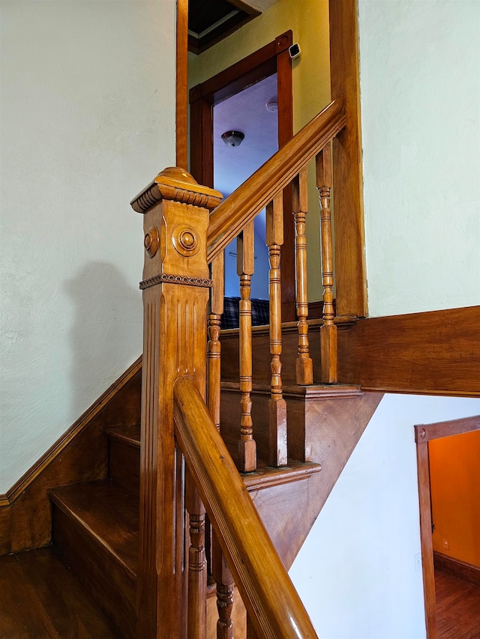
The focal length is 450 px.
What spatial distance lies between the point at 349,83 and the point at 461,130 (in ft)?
1.57

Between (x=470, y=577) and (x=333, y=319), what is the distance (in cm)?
434

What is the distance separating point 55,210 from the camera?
1756mm

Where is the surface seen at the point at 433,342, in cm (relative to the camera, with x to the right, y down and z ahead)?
(53, 6, 123)

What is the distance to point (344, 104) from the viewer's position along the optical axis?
4.99ft

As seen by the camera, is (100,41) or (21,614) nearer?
(21,614)

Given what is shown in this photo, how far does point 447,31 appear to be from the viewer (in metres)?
1.26

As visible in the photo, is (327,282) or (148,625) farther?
(327,282)

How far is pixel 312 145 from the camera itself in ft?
4.44

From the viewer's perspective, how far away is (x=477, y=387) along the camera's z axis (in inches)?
44.8

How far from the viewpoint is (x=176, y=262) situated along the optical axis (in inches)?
38.1

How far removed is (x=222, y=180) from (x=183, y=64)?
414 cm

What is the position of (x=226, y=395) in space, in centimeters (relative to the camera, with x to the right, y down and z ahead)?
(-5, 26, 156)

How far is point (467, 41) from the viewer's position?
1.21 meters

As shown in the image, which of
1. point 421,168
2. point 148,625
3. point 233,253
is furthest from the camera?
point 233,253

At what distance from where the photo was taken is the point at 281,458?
3.85 ft

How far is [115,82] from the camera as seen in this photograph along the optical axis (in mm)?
1985

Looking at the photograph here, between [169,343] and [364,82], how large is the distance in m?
1.14

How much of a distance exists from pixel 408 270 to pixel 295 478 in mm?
691

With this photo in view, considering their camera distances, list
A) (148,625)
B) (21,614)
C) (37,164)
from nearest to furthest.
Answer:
(148,625) < (21,614) < (37,164)

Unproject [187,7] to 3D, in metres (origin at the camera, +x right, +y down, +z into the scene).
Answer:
(-0.27, -1.57, 2.25)

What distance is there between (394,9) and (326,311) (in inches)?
38.3

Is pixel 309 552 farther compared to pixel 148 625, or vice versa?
pixel 309 552
